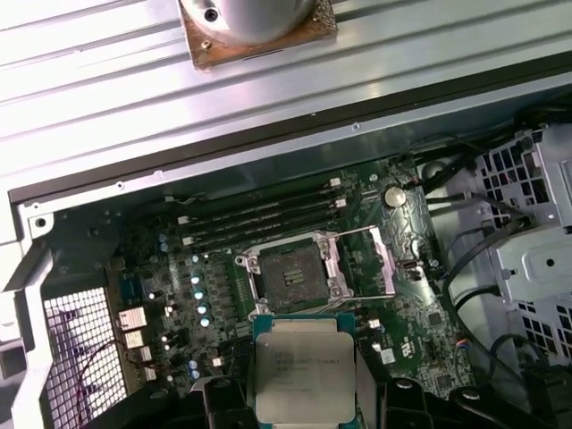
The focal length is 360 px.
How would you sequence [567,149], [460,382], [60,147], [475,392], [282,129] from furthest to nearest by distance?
[60,147]
[460,382]
[567,149]
[282,129]
[475,392]

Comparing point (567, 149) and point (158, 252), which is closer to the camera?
point (567, 149)

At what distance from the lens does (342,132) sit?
199 millimetres

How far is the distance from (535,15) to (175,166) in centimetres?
41.1

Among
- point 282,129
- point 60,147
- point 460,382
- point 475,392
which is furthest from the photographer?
point 60,147

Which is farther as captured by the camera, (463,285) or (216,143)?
(463,285)

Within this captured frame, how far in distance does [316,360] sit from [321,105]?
283 mm

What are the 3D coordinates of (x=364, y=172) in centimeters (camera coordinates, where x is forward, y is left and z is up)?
(34.8, -7.8, 4.4)

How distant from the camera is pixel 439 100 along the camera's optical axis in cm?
19.9

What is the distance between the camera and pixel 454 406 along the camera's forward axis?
0.105 metres

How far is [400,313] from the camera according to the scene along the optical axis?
1.111ft

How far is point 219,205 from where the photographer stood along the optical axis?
34.6 centimetres

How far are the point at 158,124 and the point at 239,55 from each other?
11.2 centimetres

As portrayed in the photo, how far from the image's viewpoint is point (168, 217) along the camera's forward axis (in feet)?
1.144

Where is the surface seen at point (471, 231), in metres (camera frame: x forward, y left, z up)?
(0.356, -0.189, -0.013)

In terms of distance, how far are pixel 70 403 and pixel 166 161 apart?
0.175 metres

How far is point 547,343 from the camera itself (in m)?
0.313

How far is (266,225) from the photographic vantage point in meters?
0.344

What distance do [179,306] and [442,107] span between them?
0.280 meters

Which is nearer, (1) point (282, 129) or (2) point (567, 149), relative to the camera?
(1) point (282, 129)

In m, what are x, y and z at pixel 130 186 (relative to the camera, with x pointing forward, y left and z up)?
(0.200, 0.087, 0.018)

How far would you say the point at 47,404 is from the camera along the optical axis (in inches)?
8.04

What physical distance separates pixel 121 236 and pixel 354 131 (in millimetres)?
257
